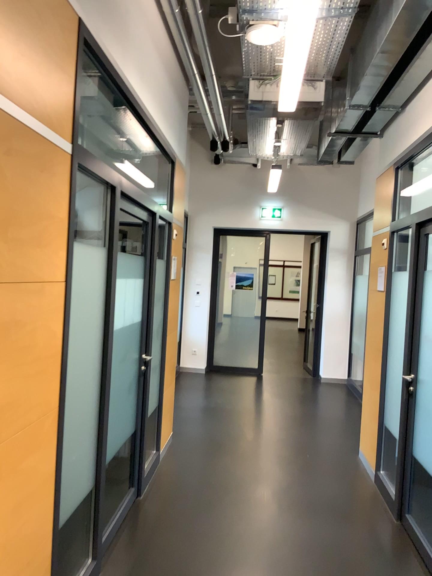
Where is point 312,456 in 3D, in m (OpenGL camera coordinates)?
(0.88, -1.59, -4.34)

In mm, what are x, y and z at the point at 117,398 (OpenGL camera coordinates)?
(-797, -947, -3896)

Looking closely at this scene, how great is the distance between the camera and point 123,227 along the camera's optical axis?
4027 mm

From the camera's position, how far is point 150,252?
3924 mm

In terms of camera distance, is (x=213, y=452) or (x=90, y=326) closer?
(x=90, y=326)

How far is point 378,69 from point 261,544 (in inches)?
121

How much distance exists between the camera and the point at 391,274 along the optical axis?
3854mm

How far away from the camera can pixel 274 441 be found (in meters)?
4.69

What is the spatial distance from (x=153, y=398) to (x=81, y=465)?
177cm

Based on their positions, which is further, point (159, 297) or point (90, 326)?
point (159, 297)

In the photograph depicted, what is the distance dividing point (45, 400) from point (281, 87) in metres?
2.39

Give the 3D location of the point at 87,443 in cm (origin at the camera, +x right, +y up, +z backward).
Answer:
(-61, -78, -230)

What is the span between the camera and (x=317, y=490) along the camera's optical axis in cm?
370

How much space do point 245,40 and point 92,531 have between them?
309 centimetres

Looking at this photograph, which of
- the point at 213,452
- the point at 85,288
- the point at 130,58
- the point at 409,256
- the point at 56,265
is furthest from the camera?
the point at 213,452

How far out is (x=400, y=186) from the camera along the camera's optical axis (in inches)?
145

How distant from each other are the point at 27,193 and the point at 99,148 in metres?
3.01

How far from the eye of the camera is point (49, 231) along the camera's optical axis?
1.75 metres

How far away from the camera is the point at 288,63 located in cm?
271

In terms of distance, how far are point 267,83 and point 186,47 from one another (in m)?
0.66

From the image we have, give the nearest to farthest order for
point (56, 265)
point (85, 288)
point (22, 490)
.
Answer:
point (22, 490), point (56, 265), point (85, 288)

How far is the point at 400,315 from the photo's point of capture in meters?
3.66
